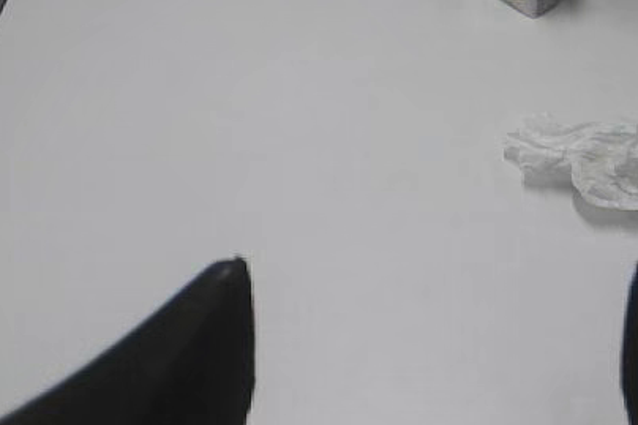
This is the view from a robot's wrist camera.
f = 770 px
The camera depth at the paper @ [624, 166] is 42 cm.
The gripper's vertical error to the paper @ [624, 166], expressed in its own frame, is 10 cm down.
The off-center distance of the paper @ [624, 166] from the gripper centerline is 11 cm right.
